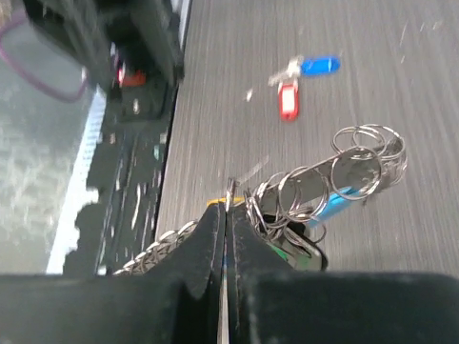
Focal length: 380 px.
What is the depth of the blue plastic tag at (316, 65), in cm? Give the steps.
Real size ≈ 4.7 cm
Opposite edges: (301, 68), (339, 63)
Apparent size = √((339 - 301)² + (68 - 63)²) = 38 px
Distance from the camera = focal length × real size / apparent size = 380 × 4.7 / 38 = 47.0 cm
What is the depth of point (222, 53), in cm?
52.6
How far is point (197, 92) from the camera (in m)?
0.503
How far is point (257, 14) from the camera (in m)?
0.546
